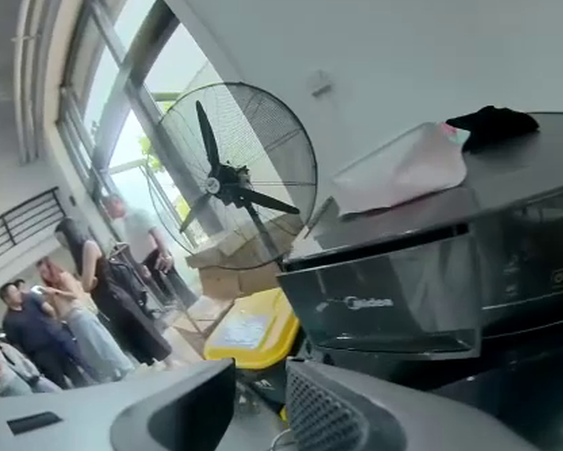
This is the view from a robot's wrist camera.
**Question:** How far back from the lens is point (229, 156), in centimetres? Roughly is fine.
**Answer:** 84 cm

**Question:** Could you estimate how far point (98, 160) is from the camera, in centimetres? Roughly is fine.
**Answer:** 242 cm

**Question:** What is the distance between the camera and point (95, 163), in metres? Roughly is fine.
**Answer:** 2.47 m

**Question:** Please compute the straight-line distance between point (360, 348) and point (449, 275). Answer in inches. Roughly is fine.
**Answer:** 6 in

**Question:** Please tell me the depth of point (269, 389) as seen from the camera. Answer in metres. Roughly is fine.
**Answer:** 0.62 m

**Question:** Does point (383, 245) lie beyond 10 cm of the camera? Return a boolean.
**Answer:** True

